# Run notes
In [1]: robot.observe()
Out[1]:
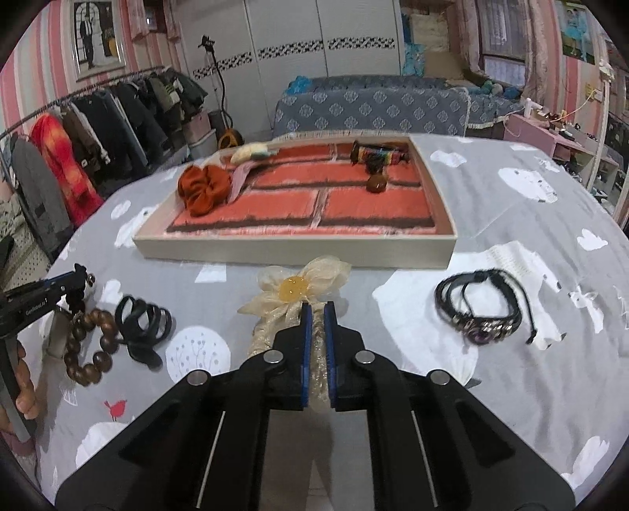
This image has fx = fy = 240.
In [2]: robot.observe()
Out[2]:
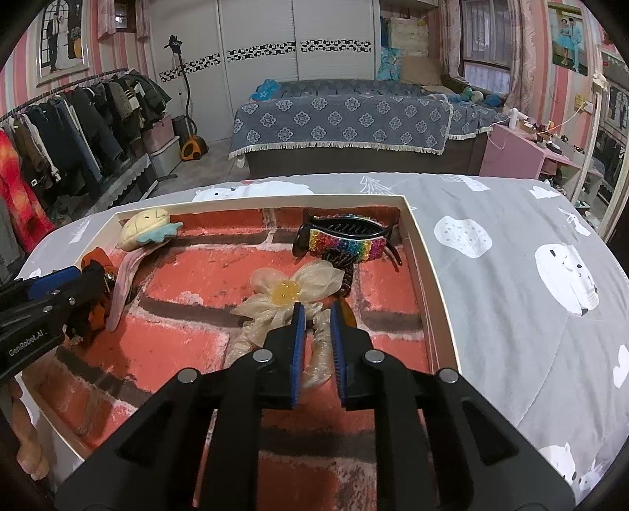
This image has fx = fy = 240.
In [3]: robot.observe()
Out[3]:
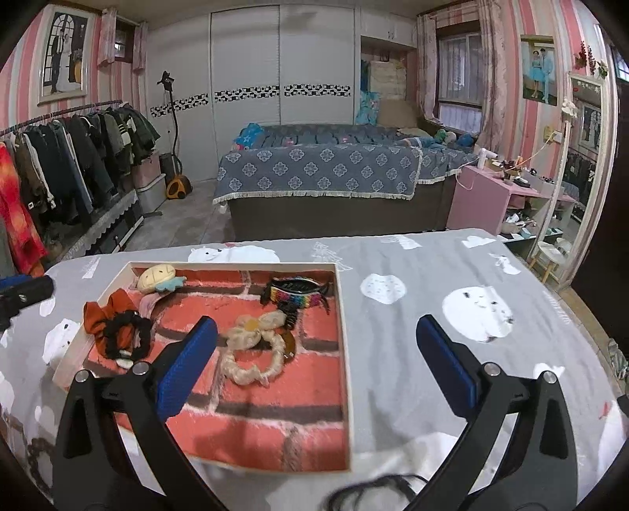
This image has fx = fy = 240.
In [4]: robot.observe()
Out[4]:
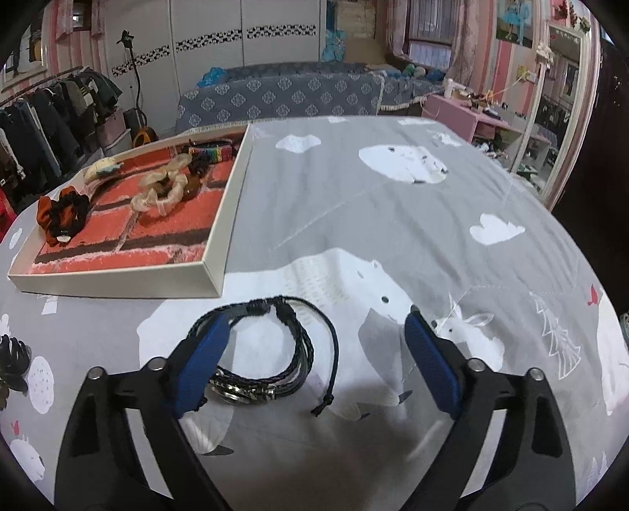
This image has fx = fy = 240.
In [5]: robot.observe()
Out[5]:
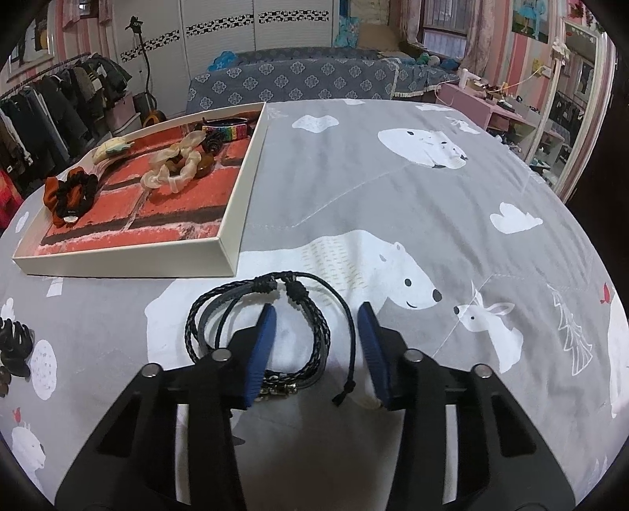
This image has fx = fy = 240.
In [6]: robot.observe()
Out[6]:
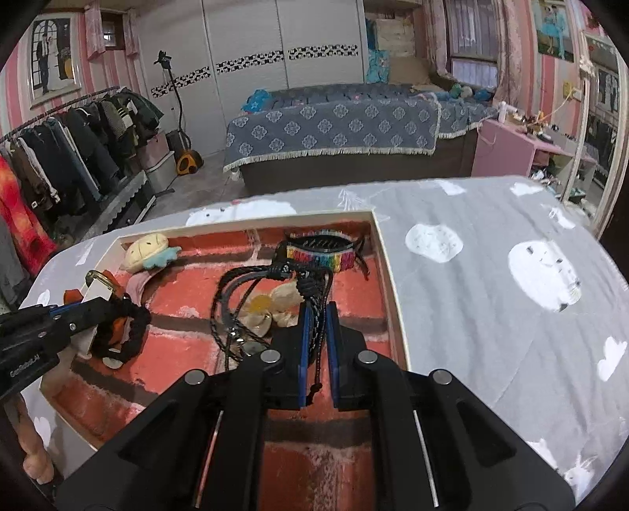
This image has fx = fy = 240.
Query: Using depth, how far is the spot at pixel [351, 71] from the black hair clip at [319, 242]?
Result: ~3.341 meters
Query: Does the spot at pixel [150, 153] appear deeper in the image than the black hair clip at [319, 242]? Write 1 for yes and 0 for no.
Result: 1
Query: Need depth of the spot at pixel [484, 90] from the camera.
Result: I'd estimate 1.638 meters.
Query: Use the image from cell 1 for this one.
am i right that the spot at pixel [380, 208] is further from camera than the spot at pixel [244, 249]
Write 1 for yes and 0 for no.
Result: 1
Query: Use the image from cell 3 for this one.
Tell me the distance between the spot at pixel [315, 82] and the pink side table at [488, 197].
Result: Roughly 2.605 meters.
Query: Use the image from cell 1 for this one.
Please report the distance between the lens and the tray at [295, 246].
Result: 0.186 meters or so.
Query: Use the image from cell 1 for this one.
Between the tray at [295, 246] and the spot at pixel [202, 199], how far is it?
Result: Straight line: 0.176 meters.
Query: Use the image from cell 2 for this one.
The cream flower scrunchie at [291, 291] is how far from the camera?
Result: That's 0.134 meters.
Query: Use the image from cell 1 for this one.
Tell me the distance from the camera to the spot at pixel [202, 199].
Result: Depth: 0.287 meters.
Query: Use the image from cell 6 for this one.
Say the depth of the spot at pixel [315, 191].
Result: About 0.323 meters.
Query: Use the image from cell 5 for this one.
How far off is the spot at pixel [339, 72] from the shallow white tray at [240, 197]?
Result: About 1.453 meters.
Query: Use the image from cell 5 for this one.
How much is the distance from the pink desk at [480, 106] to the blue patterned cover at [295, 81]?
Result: Around 1.142 meters, point to point.
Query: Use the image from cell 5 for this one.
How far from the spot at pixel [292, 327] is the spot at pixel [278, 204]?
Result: Around 0.096 meters.
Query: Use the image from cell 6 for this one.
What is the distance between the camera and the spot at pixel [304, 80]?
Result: 2.592 meters.
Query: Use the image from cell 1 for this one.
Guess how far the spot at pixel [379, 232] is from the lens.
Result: Its depth is about 0.219 meters.
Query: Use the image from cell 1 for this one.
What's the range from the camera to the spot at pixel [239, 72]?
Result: I'd estimate 2.577 meters.
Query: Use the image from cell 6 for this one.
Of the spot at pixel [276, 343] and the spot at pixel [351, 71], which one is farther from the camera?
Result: The spot at pixel [351, 71] is further away.
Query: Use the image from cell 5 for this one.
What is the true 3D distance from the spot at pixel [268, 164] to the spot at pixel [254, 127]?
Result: Looks like 0.089 meters.
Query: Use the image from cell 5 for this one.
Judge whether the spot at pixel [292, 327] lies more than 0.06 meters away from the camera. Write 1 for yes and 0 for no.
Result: 1
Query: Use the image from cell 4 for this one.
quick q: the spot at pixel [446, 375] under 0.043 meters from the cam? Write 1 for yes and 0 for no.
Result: 0
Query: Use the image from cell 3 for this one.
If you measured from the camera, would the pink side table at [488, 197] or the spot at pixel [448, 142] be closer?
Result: The pink side table at [488, 197], it seems.
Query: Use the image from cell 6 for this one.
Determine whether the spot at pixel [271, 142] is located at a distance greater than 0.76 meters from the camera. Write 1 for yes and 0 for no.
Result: 1
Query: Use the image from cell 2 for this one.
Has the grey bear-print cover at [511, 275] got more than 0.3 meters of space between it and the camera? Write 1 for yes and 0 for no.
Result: 0
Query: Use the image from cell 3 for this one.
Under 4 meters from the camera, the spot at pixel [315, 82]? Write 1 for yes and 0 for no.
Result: 1
